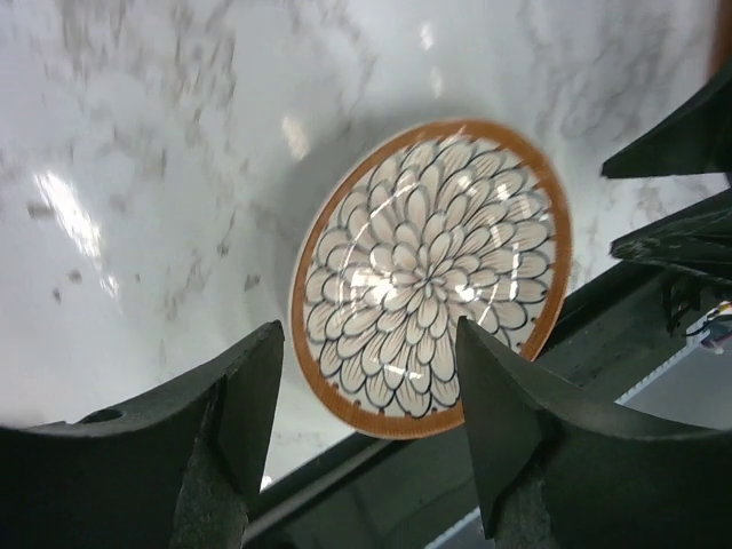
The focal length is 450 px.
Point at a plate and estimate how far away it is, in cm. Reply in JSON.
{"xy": [429, 276], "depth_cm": 30.9}
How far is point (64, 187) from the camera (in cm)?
20.5
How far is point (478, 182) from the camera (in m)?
0.292
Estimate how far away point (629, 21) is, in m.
0.323
